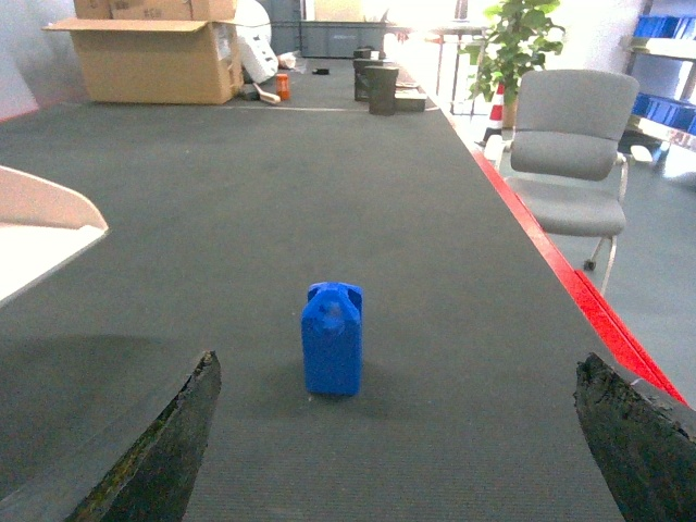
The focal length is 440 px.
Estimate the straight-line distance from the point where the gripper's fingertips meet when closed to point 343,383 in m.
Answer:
0.265

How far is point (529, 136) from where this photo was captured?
1776 millimetres

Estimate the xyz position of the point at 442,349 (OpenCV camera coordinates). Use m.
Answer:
(0.082, 0.075, 0.416)

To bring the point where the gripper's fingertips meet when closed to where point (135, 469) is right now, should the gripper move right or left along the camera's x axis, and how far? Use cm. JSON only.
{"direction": "left", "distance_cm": 4.4}

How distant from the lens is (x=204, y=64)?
4.407 ft

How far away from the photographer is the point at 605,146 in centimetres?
169.3

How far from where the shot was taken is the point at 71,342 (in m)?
0.420

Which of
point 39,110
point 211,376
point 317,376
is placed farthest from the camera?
point 39,110

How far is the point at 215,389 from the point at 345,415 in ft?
0.869

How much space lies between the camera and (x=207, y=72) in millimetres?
1355

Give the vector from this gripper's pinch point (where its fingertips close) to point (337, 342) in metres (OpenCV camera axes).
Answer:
(-0.023, 0.031, 0.232)

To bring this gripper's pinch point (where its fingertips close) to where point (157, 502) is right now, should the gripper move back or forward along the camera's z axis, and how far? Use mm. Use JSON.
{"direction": "back", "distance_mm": 27}

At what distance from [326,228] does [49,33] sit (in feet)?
4.587

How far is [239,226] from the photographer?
64.9cm

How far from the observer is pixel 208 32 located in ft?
4.252

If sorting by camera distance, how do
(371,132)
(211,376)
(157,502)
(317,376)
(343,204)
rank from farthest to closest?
(371,132), (343,204), (317,376), (211,376), (157,502)

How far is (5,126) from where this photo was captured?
1141 mm

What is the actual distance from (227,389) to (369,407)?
121mm

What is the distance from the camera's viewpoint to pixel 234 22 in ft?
4.443

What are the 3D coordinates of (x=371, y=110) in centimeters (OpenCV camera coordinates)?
(4.5, -48.3, 129.8)

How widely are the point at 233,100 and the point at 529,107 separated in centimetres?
116.4

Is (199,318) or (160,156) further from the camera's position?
(160,156)

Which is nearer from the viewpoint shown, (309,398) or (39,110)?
(309,398)

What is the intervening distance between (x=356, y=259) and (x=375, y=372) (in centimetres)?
21.1

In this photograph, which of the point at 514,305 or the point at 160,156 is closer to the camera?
the point at 514,305

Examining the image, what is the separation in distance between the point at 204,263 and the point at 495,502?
41.8cm

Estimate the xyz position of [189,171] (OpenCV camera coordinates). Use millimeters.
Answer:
(-331, -199, 860)
